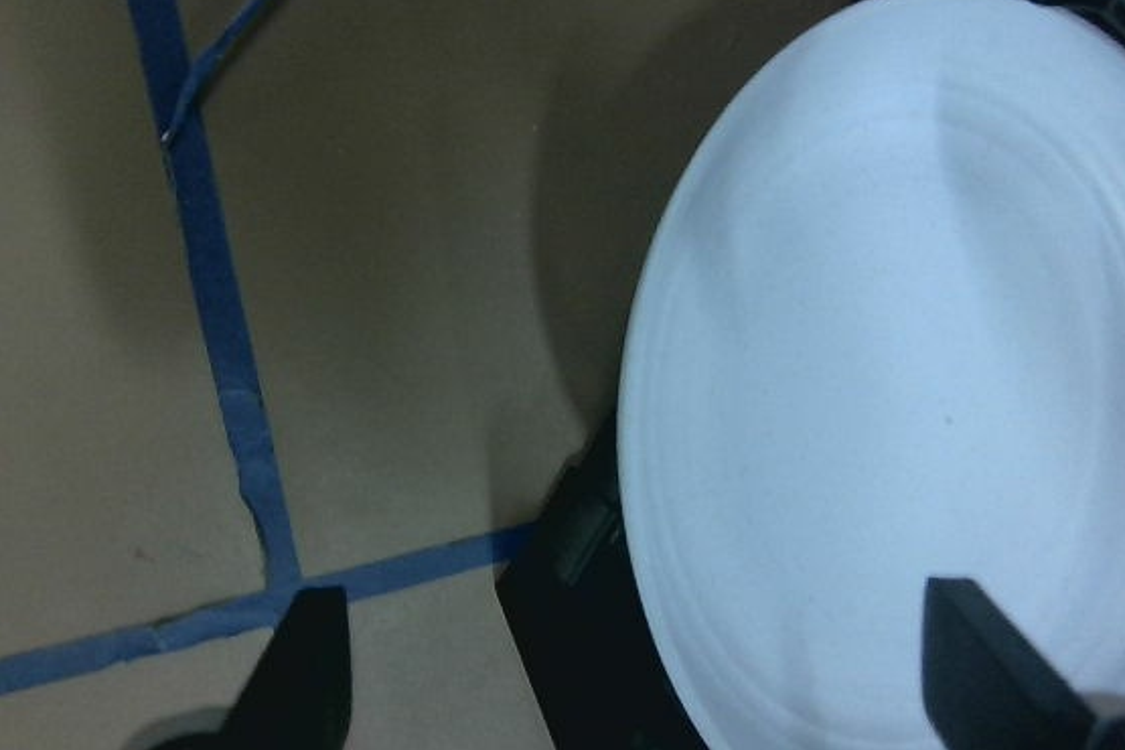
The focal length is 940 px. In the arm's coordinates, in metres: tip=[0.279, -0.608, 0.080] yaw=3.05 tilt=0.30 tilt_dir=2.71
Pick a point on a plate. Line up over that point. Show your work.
Plate: at (911, 345)
Going straight down, the gripper lands at: (508, 421)
Error right in the picture ~ 0.104 m
Error up in the picture ~ 0.017 m
Picture right, in the arm's axes = (cos(yaw), sin(yaw)) = (cos(3.05), sin(3.05)) = (-0.996, 0.091)
Picture up, in the arm's axes = (-sin(yaw), cos(yaw)) = (-0.091, -0.996)
Move = error right * picture right + error up * picture up = 0.104 * (-0.996, 0.091) + 0.017 * (-0.091, -0.996) = (-0.105, -0.007) m
Target = tip + move = (0.279, -0.608) + (-0.105, -0.007) = (0.174, -0.615) m
Distance to move = sqrt((-0.105)**2 + (-0.007)**2) = 0.105 m
Lined up before the move (within 0.02 m)? 0.105 >= 0.02, so no
